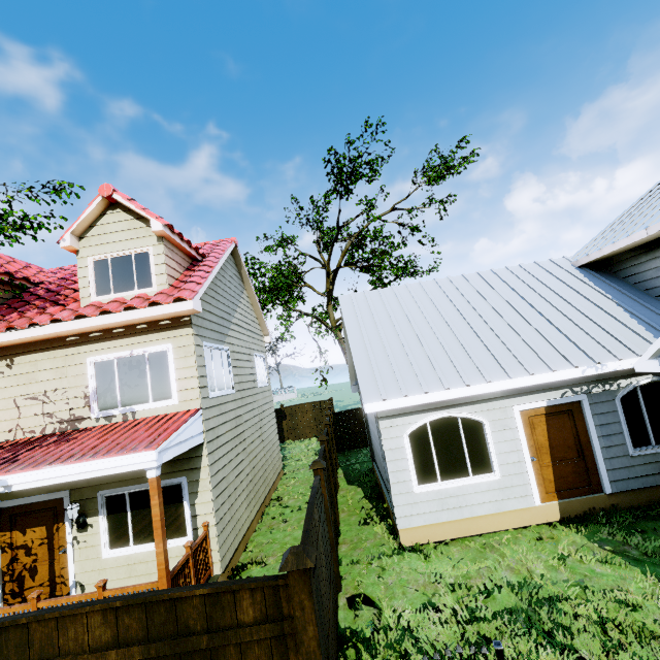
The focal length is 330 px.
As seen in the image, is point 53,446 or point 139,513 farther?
point 139,513

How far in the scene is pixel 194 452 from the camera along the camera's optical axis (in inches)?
291

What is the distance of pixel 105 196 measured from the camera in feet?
25.6

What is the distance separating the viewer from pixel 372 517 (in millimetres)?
9188

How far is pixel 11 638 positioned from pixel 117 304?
5.79 m

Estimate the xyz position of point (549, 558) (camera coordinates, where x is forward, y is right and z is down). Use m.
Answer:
(6.32, 4.20, 4.38)

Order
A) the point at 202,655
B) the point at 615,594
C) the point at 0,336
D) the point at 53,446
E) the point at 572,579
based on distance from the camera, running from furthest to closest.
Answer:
the point at 0,336 → the point at 53,446 → the point at 572,579 → the point at 615,594 → the point at 202,655

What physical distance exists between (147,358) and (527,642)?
8536mm

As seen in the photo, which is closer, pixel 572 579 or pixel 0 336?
pixel 572 579

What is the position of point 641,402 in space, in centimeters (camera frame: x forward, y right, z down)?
(771, 729, 170)

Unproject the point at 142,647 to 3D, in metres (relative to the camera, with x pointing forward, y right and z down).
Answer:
(3.31, -1.88, 3.18)

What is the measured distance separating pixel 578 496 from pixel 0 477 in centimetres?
1135

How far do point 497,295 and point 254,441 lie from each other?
9.13 metres

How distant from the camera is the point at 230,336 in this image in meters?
10.6

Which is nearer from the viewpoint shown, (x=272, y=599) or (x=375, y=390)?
(x=272, y=599)

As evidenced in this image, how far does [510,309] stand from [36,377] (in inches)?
479

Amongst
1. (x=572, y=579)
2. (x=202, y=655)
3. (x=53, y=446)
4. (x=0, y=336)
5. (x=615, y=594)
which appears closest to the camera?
(x=202, y=655)

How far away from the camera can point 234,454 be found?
358 inches

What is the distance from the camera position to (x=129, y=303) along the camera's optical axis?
23.9ft

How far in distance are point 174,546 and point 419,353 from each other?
7082 mm

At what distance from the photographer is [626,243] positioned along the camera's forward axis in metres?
8.77

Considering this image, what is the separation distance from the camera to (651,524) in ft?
22.4

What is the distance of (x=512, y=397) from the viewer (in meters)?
7.77
